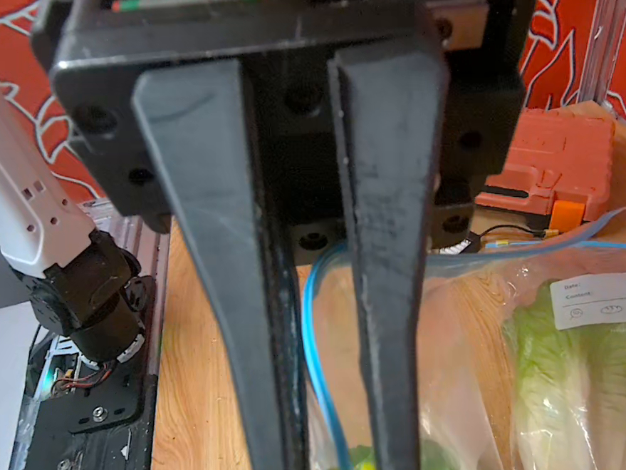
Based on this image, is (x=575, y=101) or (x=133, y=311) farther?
(x=575, y=101)

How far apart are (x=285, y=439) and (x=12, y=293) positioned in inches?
27.98

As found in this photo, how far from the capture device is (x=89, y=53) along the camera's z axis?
9.3 centimetres

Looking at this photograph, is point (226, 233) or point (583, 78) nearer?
point (226, 233)

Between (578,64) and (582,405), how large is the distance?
0.67 meters

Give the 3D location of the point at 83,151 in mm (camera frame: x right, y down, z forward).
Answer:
(-46, -15, 105)

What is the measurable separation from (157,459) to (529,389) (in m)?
0.34

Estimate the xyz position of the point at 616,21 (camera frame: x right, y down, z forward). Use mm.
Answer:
(482, -313, 739)

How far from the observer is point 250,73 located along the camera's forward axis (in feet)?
0.30

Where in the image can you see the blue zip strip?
(310, 336)

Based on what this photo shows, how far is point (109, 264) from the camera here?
1.579 ft

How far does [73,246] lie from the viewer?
456 millimetres

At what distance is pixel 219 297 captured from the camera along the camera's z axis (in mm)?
84

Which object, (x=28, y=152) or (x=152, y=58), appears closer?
(x=152, y=58)

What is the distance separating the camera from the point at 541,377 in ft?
1.16

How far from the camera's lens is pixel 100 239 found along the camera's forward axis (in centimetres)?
48.0

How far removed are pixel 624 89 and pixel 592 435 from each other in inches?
25.23

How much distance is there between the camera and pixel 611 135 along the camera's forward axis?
608mm
